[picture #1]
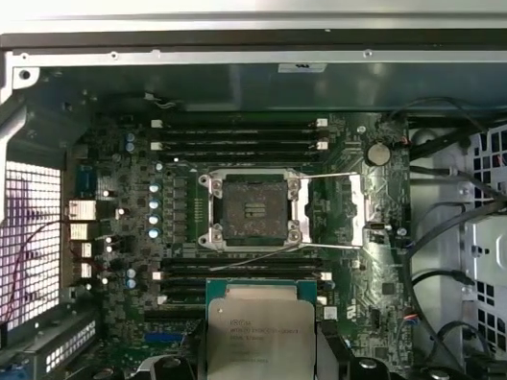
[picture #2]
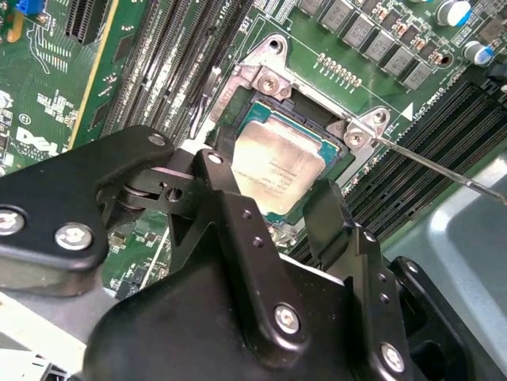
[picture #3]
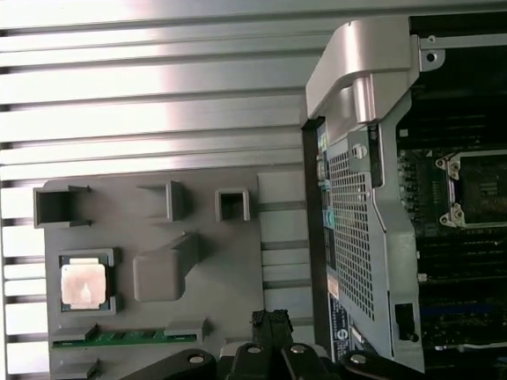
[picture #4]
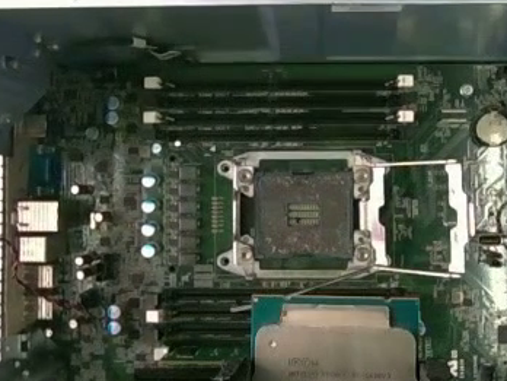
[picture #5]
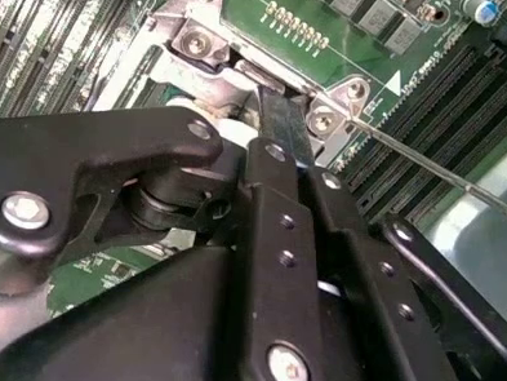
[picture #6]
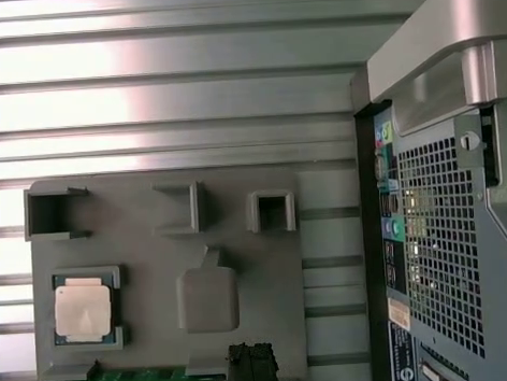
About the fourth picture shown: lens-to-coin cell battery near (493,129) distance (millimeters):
331
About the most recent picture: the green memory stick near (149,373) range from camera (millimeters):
324
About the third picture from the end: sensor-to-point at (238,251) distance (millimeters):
346
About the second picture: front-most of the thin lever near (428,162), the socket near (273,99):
thin lever
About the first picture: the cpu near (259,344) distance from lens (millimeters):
151
